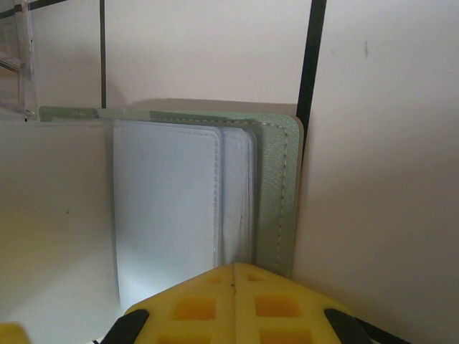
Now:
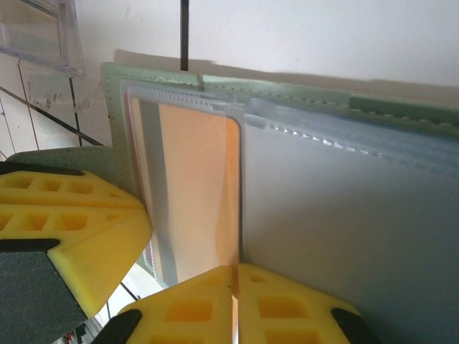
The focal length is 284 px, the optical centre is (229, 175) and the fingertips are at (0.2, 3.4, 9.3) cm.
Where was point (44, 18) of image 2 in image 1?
[8, 74]
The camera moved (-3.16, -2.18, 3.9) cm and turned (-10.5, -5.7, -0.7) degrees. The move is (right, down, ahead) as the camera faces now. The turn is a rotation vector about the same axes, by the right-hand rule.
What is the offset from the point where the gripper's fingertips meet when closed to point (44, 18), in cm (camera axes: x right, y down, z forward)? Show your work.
Same point in image 1: (8, 74)
Lens distortion: small
Corrected for the turn = (8, 74) rotated by (10.5, 5.7, 0.7) degrees = (36, 18)
Parallax in x = 36 - 44 = -8 px, too small to triangulate
Depth by eye ≈ 14.7 cm
Right of the camera = (x - centre x) · depth / focal length = (44 - 229) · 14.7 / 284 = -9.6 cm
Down from the camera = (y - centre y) · depth / focal length = (18 - 175) · 14.7 / 284 = -8.1 cm
Offset = (right, down, depth) - fingertips = (-9.6, -8.1, 14.7) - (0.2, 3.4, 9.3) = (-9.8, -11.5, 5.4) cm
Between the fingers? no
